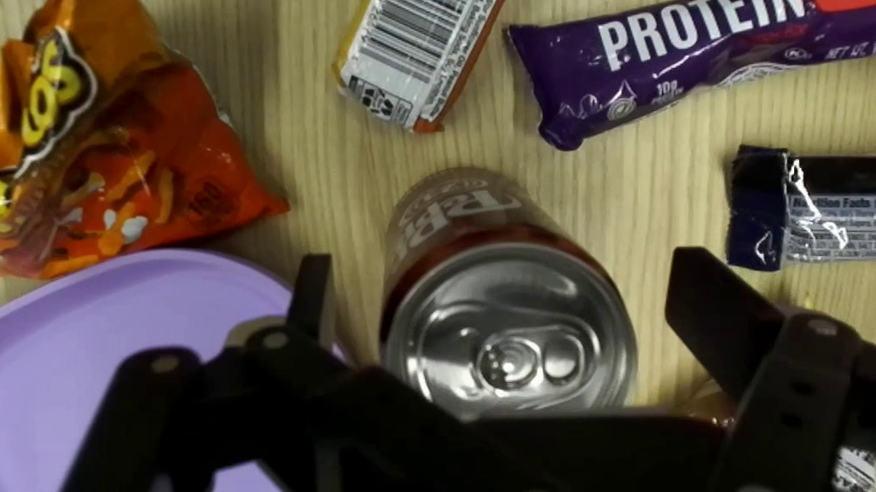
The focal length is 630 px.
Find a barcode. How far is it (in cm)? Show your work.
Location: (421, 17)
Opposite edges: (378, 3), (451, 38)
Span in the image = √((451 − 378)² + (38 − 3)²) = 81 px
Real span ≈ 2.5 cm
Depth = focal length × real span / span in the image = 630 × 2.5 / 81 = 19.4 cm
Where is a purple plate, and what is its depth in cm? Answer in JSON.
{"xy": [4, 383], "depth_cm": 25.0}
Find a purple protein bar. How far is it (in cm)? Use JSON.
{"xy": [687, 41], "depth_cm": 19.5}
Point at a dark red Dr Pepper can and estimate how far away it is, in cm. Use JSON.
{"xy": [465, 222], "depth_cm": 16.0}
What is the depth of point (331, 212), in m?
0.234
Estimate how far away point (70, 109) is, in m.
0.163
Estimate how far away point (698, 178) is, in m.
0.226
